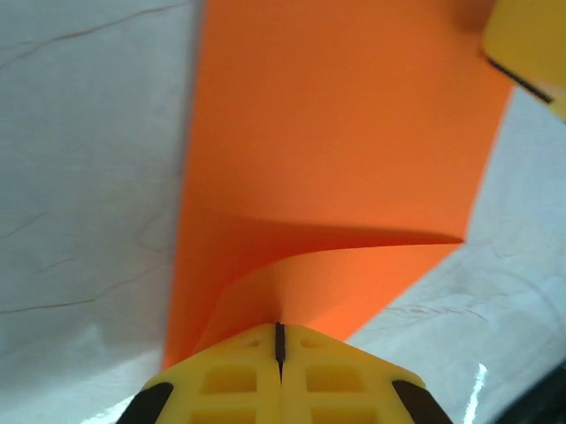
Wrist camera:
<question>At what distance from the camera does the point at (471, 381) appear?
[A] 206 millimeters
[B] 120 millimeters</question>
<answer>A</answer>
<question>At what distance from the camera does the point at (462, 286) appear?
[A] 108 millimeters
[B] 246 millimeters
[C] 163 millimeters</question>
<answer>C</answer>
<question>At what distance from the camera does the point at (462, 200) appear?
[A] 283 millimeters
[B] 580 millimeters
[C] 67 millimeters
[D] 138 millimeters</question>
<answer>D</answer>
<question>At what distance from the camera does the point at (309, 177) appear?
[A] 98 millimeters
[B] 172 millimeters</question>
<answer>A</answer>
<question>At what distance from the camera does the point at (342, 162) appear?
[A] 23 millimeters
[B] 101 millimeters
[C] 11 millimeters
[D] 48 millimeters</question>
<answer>B</answer>
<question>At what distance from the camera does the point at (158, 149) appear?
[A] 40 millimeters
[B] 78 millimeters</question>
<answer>B</answer>
